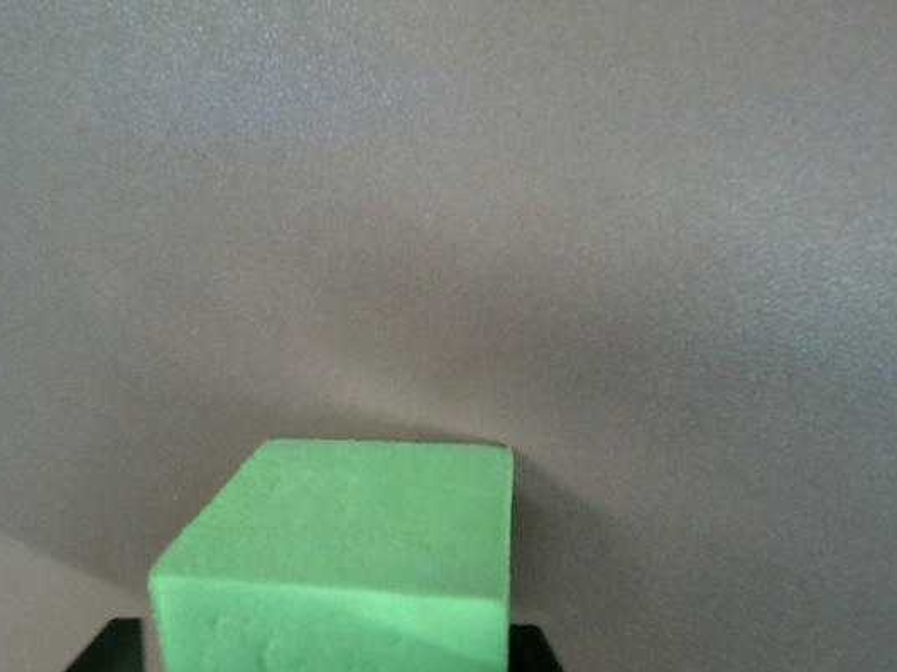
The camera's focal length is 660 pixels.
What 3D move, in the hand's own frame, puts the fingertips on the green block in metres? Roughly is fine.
right by 0.01 meters, then up by 0.03 meters, then back by 0.06 meters
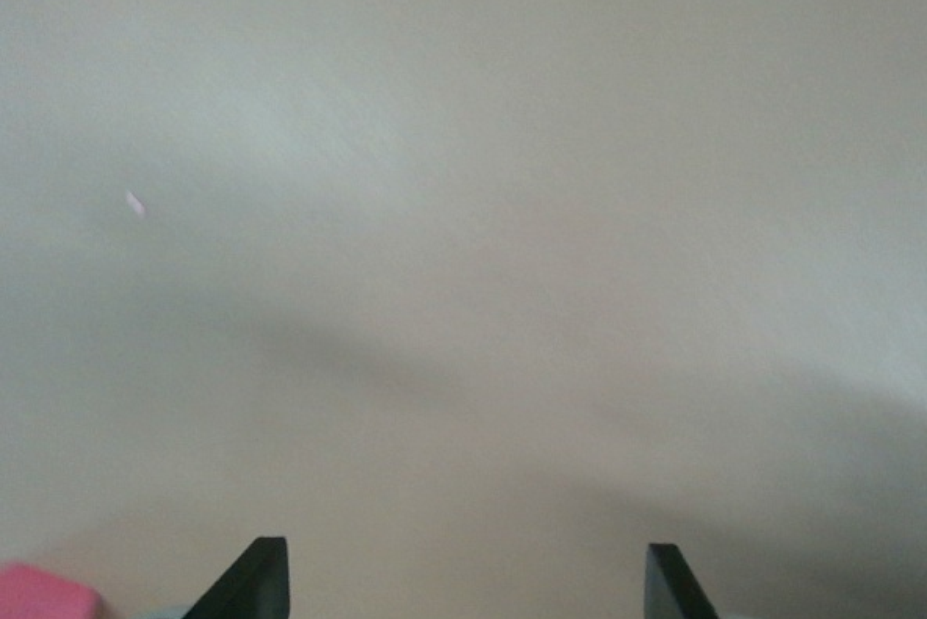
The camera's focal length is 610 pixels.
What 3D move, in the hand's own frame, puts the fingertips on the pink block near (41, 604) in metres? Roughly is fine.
left by 0.28 meters, then down by 0.12 meters, then forward by 0.20 meters
